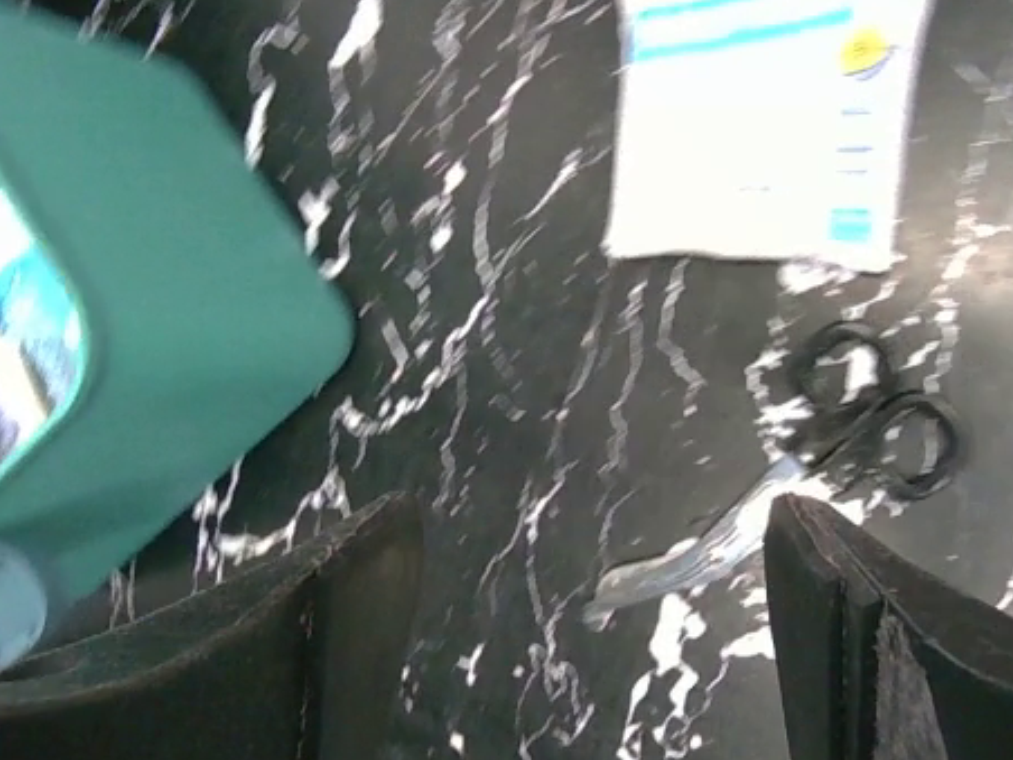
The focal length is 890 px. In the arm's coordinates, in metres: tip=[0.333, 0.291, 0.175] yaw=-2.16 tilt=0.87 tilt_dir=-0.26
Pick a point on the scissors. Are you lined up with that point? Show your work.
Scissors: at (841, 445)
Spot straight below the gripper: (771, 429)
Gap right in the picture ≈ 0.023 m
Gap up in the picture ≈ -0.004 m
Picture right, in the arm's axes = (cos(yaw), sin(yaw)) = (cos(-2.16), sin(-2.16)) = (-0.556, -0.831)
Picture up, in the arm's axes = (-sin(yaw), cos(yaw)) = (0.831, -0.556)
Move = gap right × picture right + gap up × picture up = 0.023 × (-0.556, -0.831) + (-0.004) × (0.831, -0.556) = (-0.016, -0.017) m
Goal = tip + move = (0.333, 0.291) + (-0.016, -0.017) = (0.317, 0.274) m
Distance to move = √((-0.016)² + (-0.017)²) = 0.023 m
Lined up (within 0.02 m)? 0.023 ≥ 0.02, so no
